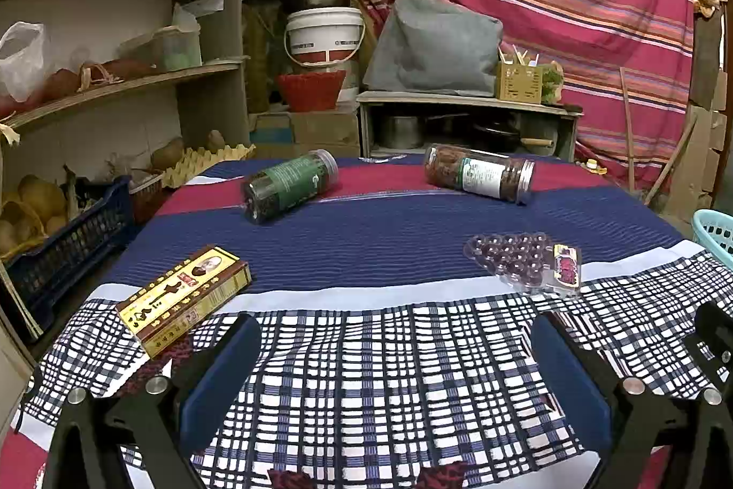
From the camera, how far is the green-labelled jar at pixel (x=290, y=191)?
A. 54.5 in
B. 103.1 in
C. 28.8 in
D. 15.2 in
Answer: D
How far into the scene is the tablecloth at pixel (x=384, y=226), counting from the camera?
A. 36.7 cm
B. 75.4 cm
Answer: A
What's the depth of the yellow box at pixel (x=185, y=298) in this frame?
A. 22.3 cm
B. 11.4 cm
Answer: A
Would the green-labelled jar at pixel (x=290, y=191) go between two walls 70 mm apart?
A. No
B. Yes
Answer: B
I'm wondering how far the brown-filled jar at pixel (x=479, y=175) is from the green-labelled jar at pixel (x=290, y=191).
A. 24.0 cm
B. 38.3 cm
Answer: A
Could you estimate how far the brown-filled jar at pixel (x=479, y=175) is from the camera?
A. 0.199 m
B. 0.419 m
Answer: B
